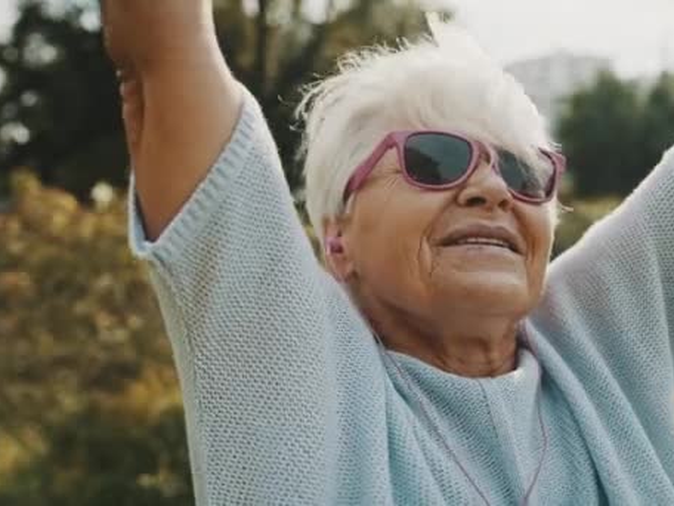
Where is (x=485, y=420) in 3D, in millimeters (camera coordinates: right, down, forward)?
(159, 180, 1410)

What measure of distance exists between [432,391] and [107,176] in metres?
18.7

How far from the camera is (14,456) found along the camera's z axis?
6.15 metres

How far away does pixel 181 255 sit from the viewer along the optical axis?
1201 millimetres

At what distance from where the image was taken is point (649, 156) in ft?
26.3

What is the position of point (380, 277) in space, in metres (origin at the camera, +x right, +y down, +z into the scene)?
(0.05, 0.03, 1.44)

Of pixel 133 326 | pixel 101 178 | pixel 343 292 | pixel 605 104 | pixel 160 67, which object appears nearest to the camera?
pixel 160 67

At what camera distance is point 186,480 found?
16.8ft

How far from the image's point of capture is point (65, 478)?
549 cm

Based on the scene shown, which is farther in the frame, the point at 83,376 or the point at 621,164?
the point at 621,164

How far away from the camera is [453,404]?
1.42m

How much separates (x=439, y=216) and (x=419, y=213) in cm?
2

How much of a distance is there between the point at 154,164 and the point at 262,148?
106 millimetres

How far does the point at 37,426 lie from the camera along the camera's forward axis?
623 cm

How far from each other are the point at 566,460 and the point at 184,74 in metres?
0.62

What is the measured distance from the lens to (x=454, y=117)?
146 centimetres

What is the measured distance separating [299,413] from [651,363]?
1.62ft

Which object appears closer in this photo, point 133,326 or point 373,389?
point 373,389

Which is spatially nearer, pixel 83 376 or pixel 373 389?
pixel 373 389

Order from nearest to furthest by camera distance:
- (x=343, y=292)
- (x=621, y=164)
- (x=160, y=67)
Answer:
(x=160, y=67) < (x=343, y=292) < (x=621, y=164)

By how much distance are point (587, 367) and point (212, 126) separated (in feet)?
1.87

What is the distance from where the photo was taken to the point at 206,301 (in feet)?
4.03

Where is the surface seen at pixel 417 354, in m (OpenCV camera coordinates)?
(0.09, 0.11, 1.47)
